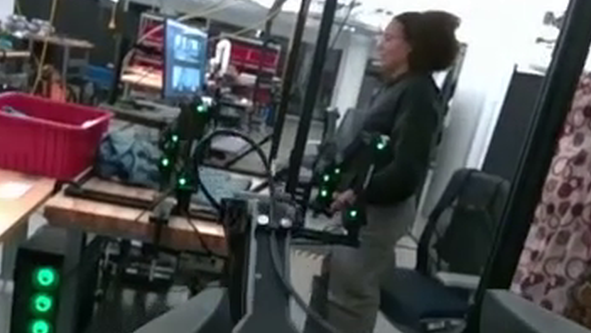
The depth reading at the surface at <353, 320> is 227 cm.
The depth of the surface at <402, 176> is 210 cm.
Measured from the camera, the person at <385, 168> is 208 cm away.
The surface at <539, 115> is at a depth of 71 cm.
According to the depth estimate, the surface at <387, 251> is 223 cm from the camera.
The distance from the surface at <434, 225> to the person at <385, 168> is 82 cm.
